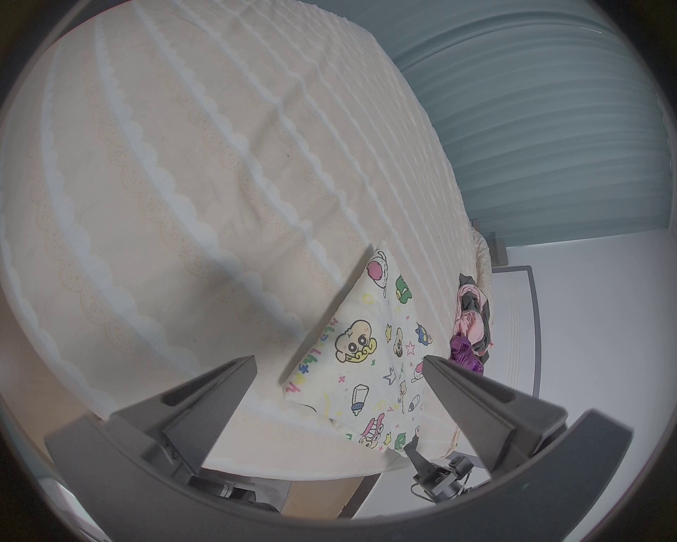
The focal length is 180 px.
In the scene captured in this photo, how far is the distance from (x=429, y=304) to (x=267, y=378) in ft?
1.269

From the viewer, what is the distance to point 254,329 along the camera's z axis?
0.460 ft

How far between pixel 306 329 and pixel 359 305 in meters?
0.057

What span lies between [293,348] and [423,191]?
1.646ft

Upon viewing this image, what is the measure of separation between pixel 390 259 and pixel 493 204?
160.5 cm

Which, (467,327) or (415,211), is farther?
(467,327)

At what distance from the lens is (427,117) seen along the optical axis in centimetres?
76.3

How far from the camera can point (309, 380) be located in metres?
0.137

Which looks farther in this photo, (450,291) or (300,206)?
(450,291)

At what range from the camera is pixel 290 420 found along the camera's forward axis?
0.148 metres

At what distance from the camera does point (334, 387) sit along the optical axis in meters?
0.144

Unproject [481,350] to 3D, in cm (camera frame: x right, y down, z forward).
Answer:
(57.4, 31.8, 57.4)

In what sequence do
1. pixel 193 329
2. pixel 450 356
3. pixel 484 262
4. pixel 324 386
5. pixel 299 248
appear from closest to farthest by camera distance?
pixel 193 329, pixel 324 386, pixel 299 248, pixel 450 356, pixel 484 262

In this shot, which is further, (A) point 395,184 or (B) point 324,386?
(A) point 395,184

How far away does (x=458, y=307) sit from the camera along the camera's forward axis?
0.617m

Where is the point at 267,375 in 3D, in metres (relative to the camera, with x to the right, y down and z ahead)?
(-0.061, 0.091, 0.140)

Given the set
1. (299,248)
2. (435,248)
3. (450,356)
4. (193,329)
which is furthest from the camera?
(450,356)

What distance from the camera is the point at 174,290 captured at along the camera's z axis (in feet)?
0.333

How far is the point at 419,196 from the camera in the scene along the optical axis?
431mm

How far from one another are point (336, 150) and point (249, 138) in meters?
0.128

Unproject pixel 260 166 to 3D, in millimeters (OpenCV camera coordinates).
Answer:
(-74, -102, 156)

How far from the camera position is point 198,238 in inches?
4.62

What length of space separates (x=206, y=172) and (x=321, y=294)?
15.8cm
